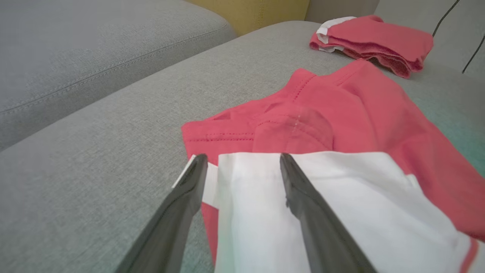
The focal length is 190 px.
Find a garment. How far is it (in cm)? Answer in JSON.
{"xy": [362, 192], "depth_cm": 10.1}
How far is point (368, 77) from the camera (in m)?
0.183
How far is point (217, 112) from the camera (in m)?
0.166
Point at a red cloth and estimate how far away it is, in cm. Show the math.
Position in the image: (371, 39)
Endpoints: (330, 27), (425, 58)
Apparent span = √((425 − 330)² + (58 − 27)²) = 100 px
Real span ≈ 13.0 cm
Distance from the camera = focal length × real span / apparent span = 190 × 13.0 / 100 = 24.7 cm
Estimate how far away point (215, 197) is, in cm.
10.9
